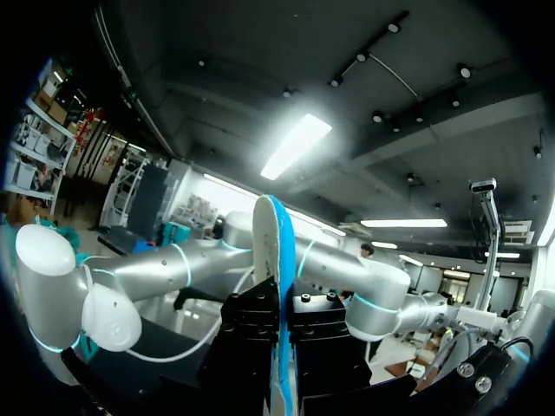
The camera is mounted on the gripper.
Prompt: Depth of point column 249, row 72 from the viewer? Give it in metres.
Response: 1.939 metres

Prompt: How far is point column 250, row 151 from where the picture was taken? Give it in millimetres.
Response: 3905 millimetres

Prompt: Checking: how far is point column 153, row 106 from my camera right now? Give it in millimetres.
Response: 2627 millimetres

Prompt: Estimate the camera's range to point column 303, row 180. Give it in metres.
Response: 4.077 metres

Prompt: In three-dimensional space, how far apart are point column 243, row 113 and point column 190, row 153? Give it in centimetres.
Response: 270.0 centimetres

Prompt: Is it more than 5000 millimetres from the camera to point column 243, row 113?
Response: no

